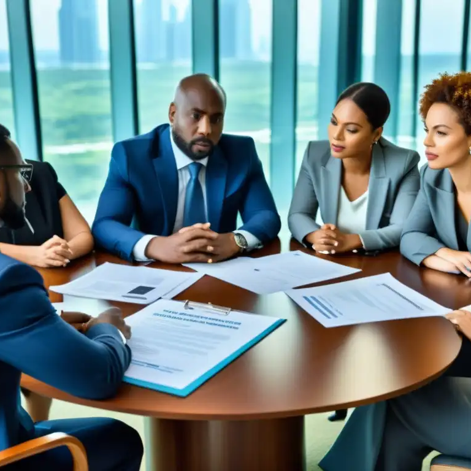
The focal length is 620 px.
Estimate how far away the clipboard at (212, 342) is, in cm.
143.9
